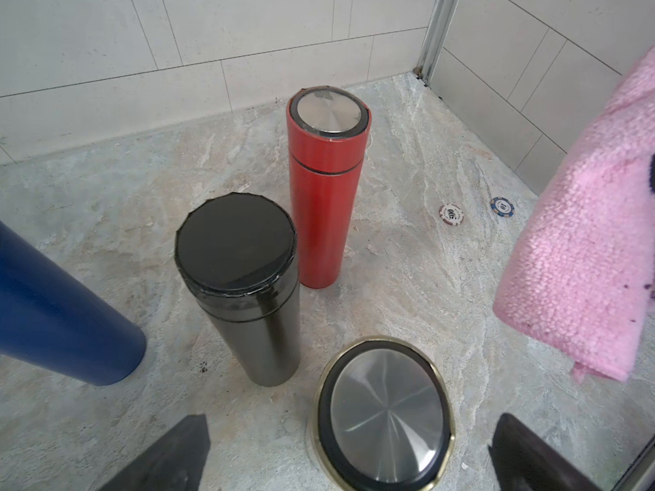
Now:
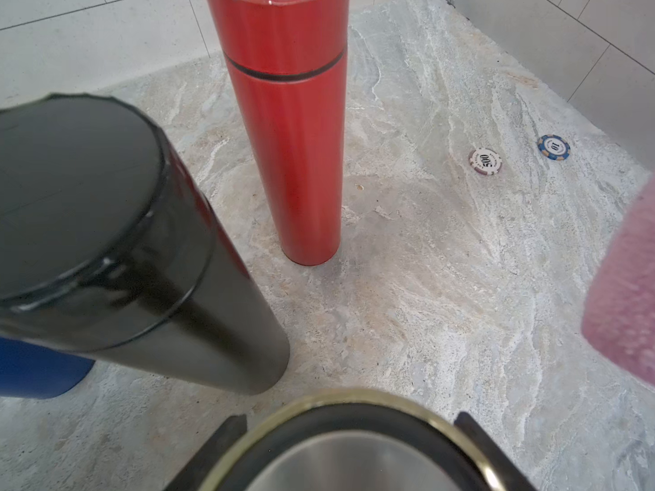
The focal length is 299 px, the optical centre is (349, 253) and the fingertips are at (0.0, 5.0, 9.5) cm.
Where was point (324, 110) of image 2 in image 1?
[346, 191]
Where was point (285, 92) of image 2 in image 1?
[324, 180]
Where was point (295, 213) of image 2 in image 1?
[313, 253]
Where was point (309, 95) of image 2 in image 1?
[339, 182]
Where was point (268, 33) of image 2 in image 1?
[322, 152]
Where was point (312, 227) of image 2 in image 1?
[322, 261]
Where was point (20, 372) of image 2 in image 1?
[99, 359]
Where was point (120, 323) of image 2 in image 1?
[247, 313]
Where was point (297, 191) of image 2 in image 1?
[320, 235]
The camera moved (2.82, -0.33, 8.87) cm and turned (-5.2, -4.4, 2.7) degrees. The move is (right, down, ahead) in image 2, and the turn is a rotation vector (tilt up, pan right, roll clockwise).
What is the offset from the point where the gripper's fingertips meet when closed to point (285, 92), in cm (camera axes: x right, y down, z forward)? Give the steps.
Match in image 1: (324, 180)
Lens distortion: small
Corrected for the turn = (324, 180) rotated by (5.2, 4.4, -2.7) degrees = (343, 152)
Disparity in y = 152 - 92 = 60 px
Pixels from centre = 152 - 253 = -101 px
Depth = (focal length · move down - pixels from centre · move ahead) / disparity = (299 · (-0.33) - (-101) · 8.87) / 60 = (-98.67 - (-895.87)) / 60 = 797.2 / 60 = 13.3 cm
Right of the camera ≈ -2.8 cm
Down from the camera ≈ -6.7 cm
Offset = (right, down, depth) - fingertips = (-2.8, -6.7, 13.3) - (0.0, 5.0, 9.5) = (-2.8, -11.7, 3.8) cm
Would the fingertips close on that exact spot? no
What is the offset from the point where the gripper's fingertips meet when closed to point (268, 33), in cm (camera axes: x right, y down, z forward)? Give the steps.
Match in image 1: (322, 152)
Lens distortion: small
Corrected for the turn = (322, 152) rotated by (5.2, 4.4, -2.7) degrees = (339, 122)
Disparity in y = 122 - 33 = 89 px
Pixels from centre = 122 - 253 = -131 px
Depth = (focal length · move down - pixels from centre · move ahead) / disparity = (299 · (-0.33) - (-131) · 8.87) / 89 = (-98.67 - (-1161.97)) / 89 = 1063.3 / 89 = 11.9 cm
Right of the camera ≈ -3.2 cm
Down from the camera ≈ -8.2 cm
Offset = (right, down, depth) - fingertips = (-3.2, -8.2, 11.9) - (0.0, 5.0, 9.5) = (-3.2, -13.2, 2.4) cm
Would the fingertips close on that exact spot? no
